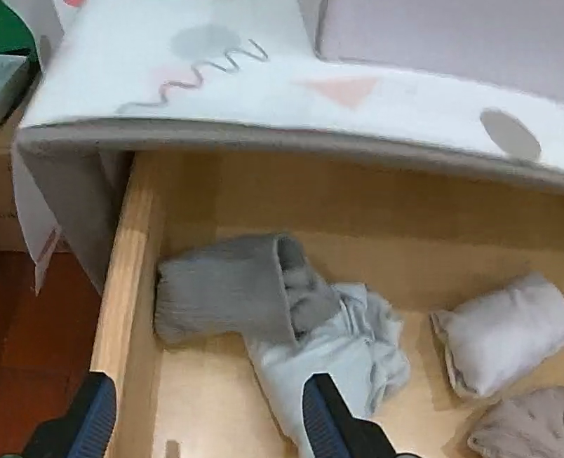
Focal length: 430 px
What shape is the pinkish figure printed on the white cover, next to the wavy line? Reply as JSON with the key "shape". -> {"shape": "triangle"}
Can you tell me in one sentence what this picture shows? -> An open wooden drawer with several rolled or bundled pieces of cloth in it, seen from above with dark gripper fingers at the bottom edge.
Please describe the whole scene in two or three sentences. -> A light wooden drawer is pulled out beneath a surface draped with a white cover printed with a squiggle, a triangle and rounded spots. Inside it are a few bundles of grey, pale and brownish cloth, some of them rolled up. Two dark gripper fingers reach in from the bottom, and a reddish-brown floor shows on the left.
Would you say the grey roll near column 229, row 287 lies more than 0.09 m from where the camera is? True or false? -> True
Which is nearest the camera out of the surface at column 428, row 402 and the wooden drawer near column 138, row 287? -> The wooden drawer near column 138, row 287 sits closer.
